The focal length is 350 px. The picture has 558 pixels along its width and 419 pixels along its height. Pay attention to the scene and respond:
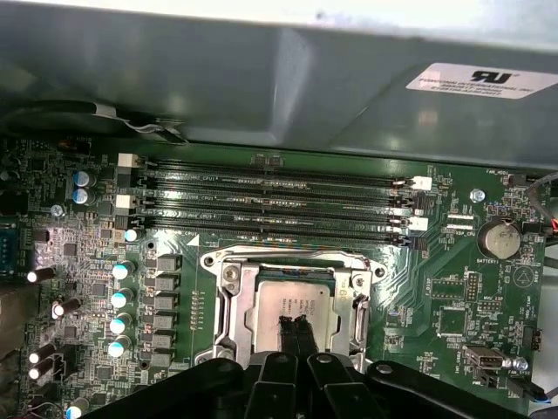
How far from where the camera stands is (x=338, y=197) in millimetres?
190

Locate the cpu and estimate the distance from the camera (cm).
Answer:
[292, 301], 18.5 cm

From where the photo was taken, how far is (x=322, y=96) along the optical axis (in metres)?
0.10

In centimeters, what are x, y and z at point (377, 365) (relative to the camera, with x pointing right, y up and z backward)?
(3.2, -4.7, -10.8)

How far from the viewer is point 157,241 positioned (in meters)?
0.19

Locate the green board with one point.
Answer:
(453, 289)

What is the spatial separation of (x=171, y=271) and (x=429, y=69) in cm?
15.6

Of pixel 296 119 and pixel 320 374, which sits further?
pixel 296 119

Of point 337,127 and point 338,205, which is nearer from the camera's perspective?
point 337,127

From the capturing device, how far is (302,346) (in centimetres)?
13.6

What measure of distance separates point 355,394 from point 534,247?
0.17 m

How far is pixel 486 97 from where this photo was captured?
9.0cm

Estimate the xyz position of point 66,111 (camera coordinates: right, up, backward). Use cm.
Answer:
(-8.1, 4.0, -13.2)

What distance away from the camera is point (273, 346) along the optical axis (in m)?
0.18

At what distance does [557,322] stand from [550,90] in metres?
0.20

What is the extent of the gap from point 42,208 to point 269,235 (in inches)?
4.92

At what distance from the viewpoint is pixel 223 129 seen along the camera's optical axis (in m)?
0.17

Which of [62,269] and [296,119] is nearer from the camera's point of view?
[296,119]

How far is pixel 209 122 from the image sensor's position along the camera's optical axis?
163mm
